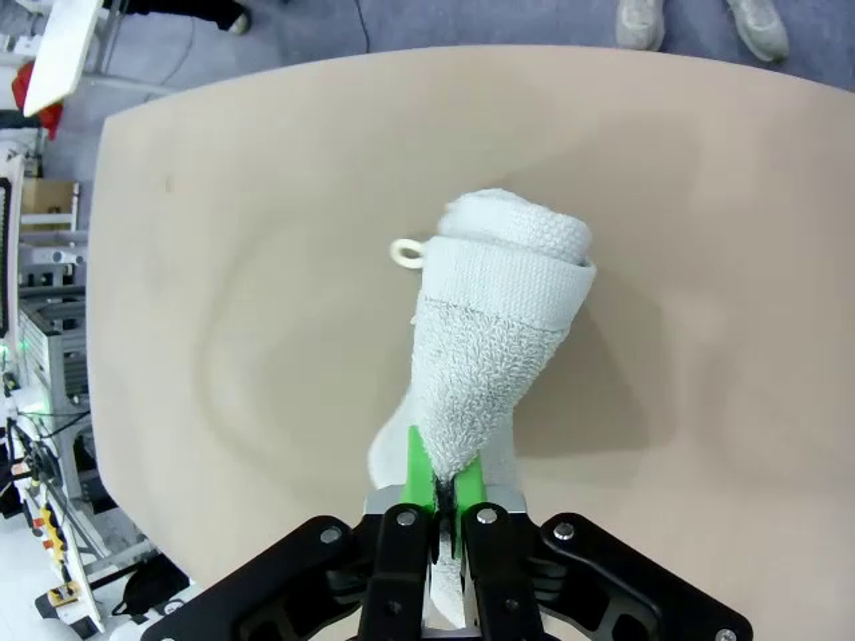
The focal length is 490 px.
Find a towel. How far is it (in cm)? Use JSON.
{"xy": [509, 273], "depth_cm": 11.5}
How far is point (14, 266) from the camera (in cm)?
98.3
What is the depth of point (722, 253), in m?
0.214
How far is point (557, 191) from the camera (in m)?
0.256
